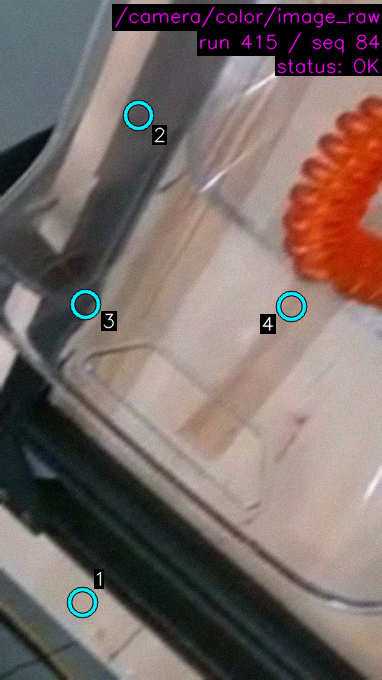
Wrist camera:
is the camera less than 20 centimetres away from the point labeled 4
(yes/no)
no

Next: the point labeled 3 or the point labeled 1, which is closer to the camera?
the point labeled 3

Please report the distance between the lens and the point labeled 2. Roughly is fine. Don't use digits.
thirty-two centimetres

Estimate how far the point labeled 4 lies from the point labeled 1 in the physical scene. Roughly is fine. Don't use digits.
thirty-one centimetres

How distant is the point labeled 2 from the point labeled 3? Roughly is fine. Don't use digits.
twelve centimetres

